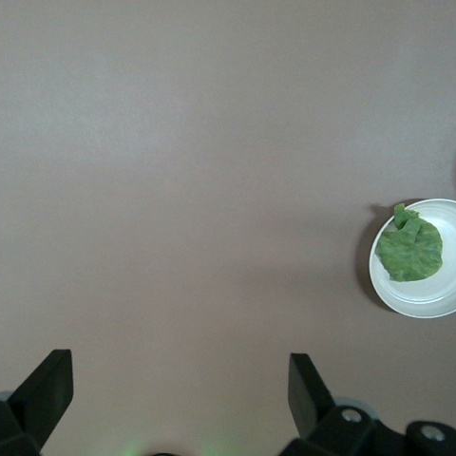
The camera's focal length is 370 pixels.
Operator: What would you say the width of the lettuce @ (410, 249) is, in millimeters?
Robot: 116 millimeters
